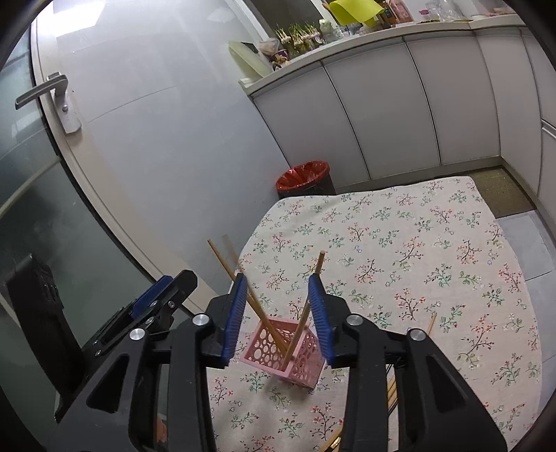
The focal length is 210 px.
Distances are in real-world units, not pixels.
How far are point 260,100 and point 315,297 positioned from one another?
3.563ft

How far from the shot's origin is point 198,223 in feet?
2.085

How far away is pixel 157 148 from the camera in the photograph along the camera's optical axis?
533mm

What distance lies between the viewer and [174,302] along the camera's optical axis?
0.144 meters

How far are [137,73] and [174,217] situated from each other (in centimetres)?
51.8

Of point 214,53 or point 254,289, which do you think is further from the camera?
point 214,53

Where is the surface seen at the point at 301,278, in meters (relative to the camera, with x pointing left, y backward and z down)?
(-0.050, -0.443, 0.108)

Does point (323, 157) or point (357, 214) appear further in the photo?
point (323, 157)

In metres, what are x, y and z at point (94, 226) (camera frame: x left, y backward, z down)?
(0.338, -0.288, -0.001)

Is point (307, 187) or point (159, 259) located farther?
point (307, 187)

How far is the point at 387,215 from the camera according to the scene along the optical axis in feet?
1.466

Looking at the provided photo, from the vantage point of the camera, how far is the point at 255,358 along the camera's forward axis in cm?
25.7

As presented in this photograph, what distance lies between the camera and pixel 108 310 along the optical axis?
280 millimetres

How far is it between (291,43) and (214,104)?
93.8 centimetres

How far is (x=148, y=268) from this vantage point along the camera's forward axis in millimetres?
353

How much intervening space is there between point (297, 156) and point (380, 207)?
0.718m

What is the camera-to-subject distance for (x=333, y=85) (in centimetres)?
78.4

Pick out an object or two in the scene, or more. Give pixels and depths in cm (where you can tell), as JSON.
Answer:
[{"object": "pink perforated basket", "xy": [288, 353], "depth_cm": 23.5}, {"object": "floral tablecloth", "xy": [400, 243], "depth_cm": 37.5}, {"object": "red liner", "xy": [303, 177]}, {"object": "handle", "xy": [43, 90]}]
